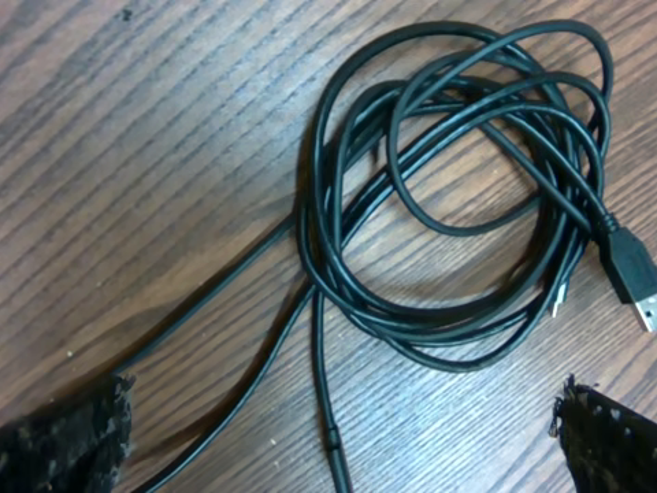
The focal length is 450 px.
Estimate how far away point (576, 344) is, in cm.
21.5
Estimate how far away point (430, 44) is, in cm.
17.9
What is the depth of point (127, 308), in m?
0.170
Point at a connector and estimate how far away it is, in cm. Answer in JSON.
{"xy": [643, 286], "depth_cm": 17.1}
